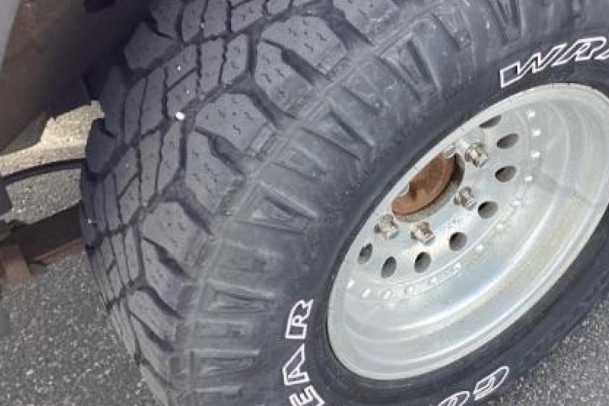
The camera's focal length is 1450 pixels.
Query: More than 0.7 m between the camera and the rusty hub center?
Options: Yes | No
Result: Yes
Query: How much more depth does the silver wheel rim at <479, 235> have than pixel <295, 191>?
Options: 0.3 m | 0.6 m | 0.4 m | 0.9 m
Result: 0.4 m
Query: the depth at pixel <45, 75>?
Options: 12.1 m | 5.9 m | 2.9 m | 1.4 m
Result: 1.4 m
